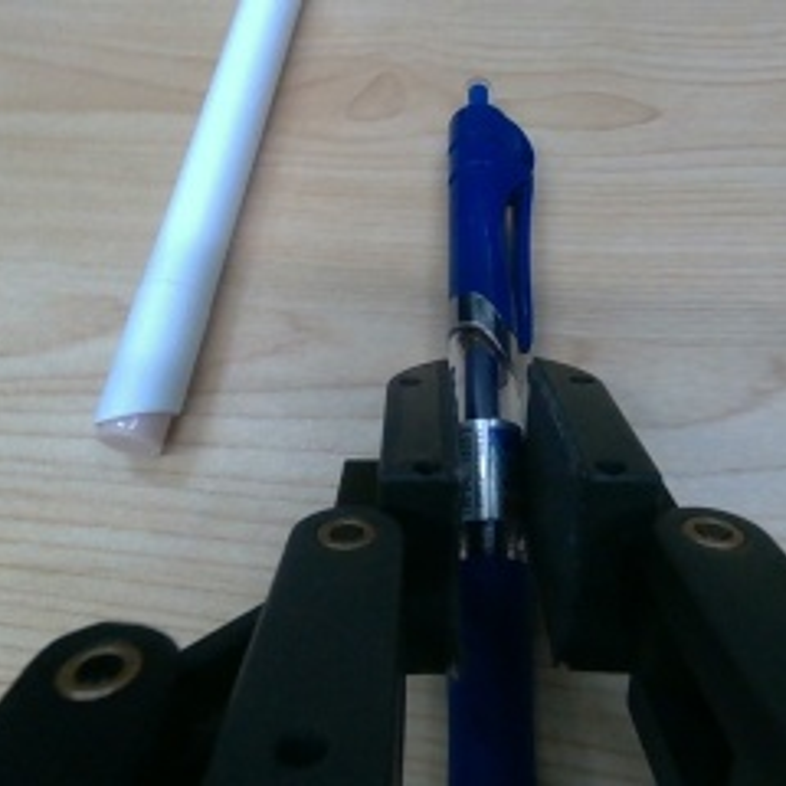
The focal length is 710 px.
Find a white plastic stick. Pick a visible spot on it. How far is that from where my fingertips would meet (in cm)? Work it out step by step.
Where the fingertips would meet: pixel (474, 433), depth ≈ 11.2 cm
White plastic stick: pixel (204, 214), depth ≈ 13.0 cm
Forward = object depth - fingertip depth = 13.0 - 11.2 = 1.8 cm
Right of the fingertips ≈ -4.8 cm
Down from the fingertips ≈ -3.9 cm
Distance = sqrt(forward^2 + right^2 + down^2) = sqrt(1.8^2 + (-4.8)^2 + (-3.9)^2) = 6.4 cm
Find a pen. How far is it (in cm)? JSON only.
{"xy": [486, 329], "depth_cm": 9.9}
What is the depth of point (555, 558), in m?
0.08
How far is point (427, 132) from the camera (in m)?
0.15
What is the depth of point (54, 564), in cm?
11.3
